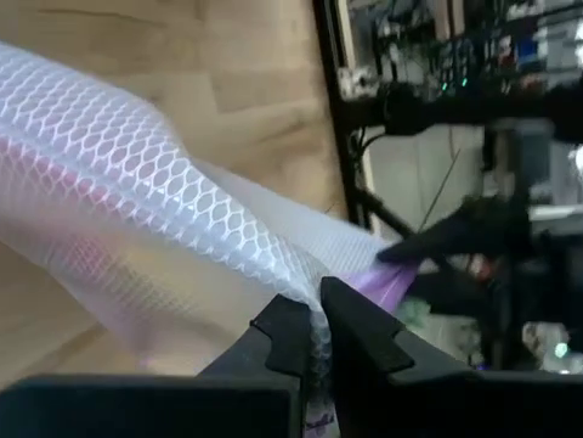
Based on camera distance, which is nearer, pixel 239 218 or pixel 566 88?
pixel 239 218

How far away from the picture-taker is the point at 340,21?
27.75 inches

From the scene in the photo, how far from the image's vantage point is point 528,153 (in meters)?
0.232

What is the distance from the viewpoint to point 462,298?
26.7cm

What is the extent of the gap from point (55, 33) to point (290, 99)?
35.2 cm

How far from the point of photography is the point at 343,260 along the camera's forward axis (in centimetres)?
27.0

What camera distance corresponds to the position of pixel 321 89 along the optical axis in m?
0.670

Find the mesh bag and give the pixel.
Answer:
[289, 282]

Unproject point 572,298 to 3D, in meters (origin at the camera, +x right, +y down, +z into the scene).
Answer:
(0.152, 0.043, 0.218)

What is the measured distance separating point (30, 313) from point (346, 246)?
0.213 m

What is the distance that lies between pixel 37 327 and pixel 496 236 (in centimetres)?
29.8

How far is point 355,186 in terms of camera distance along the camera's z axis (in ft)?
2.385

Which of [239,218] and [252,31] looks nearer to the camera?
[239,218]

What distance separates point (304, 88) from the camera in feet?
2.008

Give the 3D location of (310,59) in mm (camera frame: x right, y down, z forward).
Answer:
(30, -258, 640)

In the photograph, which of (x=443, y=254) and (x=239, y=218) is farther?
(x=443, y=254)

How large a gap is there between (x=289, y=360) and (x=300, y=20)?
0.644m

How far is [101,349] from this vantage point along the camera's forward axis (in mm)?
286
